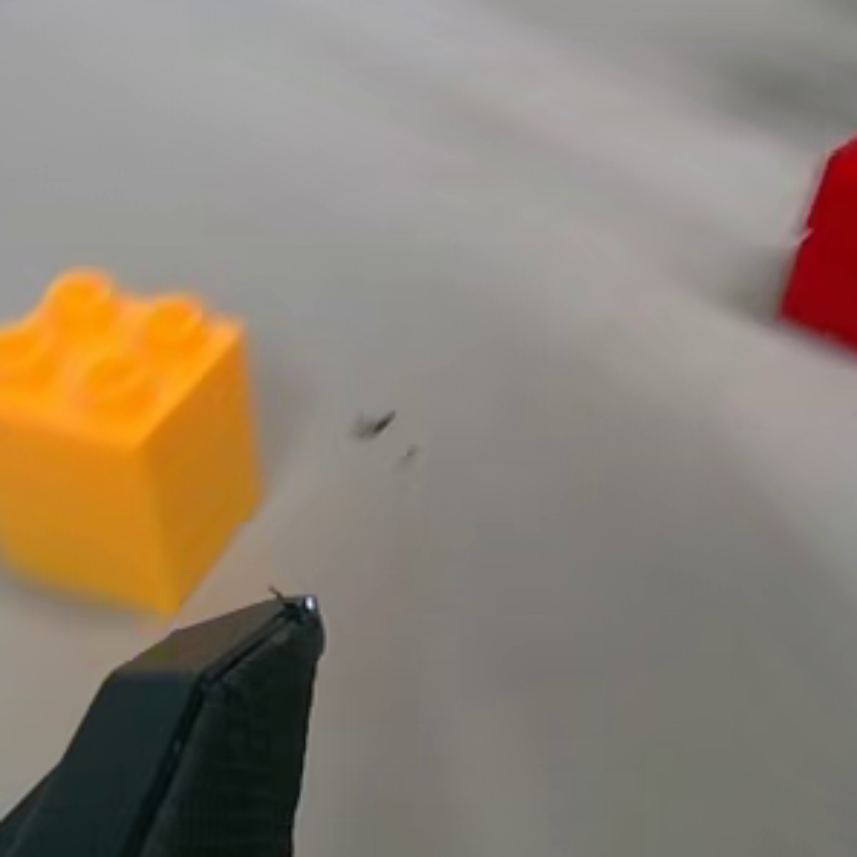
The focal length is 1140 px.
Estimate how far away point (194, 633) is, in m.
0.089
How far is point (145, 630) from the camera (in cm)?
18.4
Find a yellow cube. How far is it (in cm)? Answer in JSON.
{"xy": [102, 416], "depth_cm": 16.2}
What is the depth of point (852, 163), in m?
0.235
